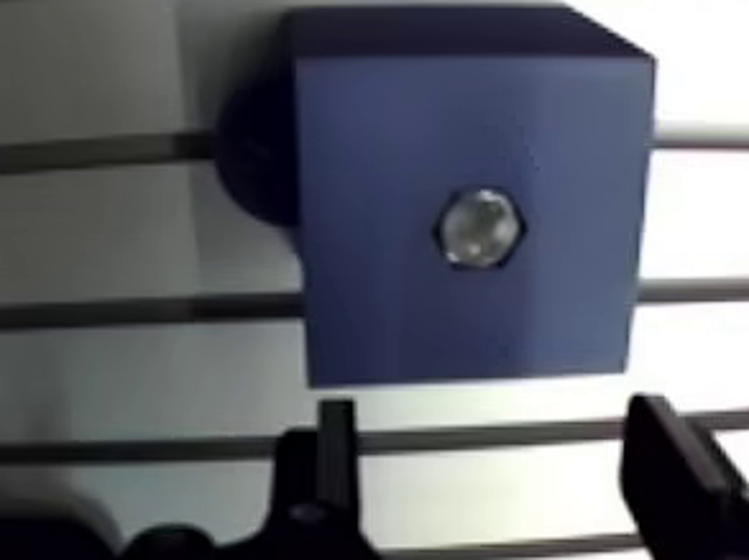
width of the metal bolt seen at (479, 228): 0.018 m
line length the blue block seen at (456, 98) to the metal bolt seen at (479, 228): 0.028 m
